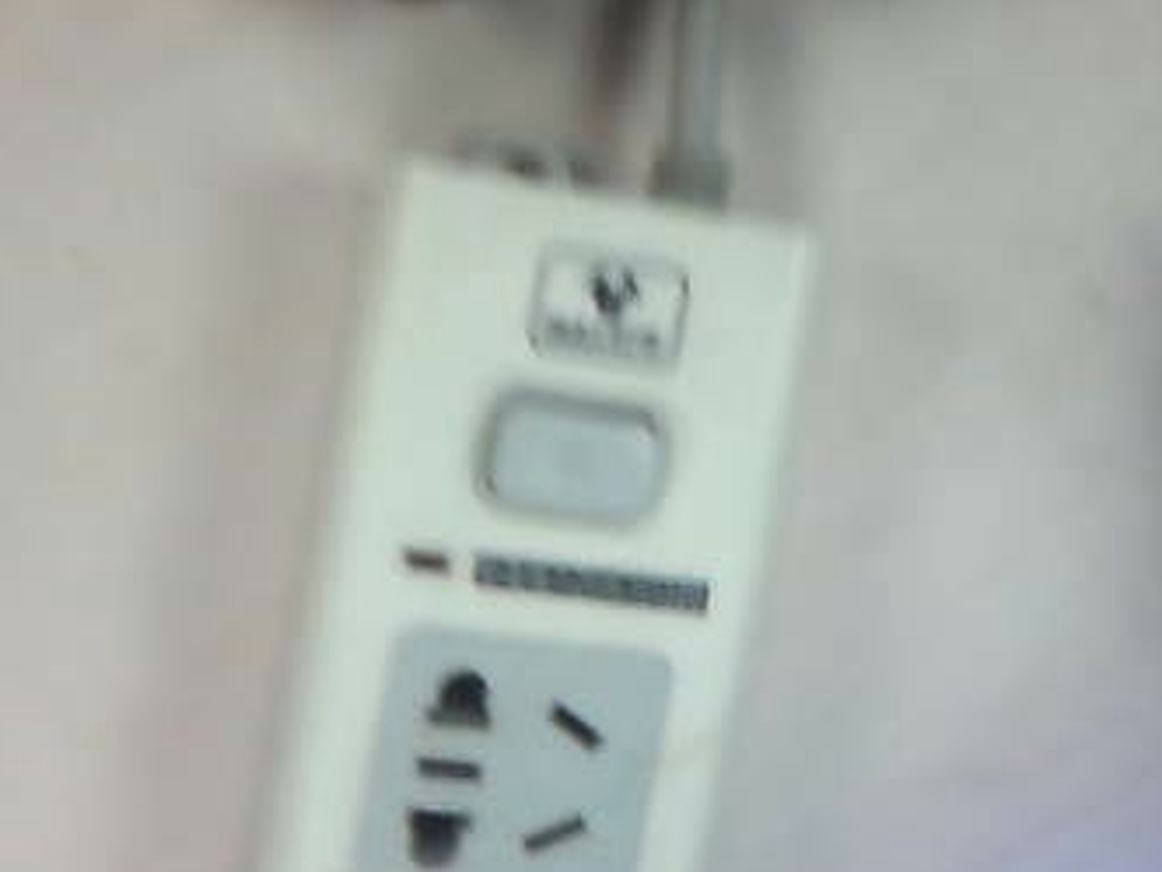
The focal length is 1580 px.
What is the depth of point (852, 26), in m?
0.232
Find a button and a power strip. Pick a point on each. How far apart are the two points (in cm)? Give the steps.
Button: pixel (568, 460), depth ≈ 19.4 cm
Power strip: pixel (575, 376), depth ≈ 19.3 cm
Gap in the image plane ≈ 1.0 cm
Depth gap = 19.4 − 19.3 = 0.1 cm
Straight-line distance = √(gap in the image plane² + depth gap²) = √(1.0² + 0.1²) = 1.0 cm
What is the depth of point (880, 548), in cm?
24.1
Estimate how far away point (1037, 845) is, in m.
0.252
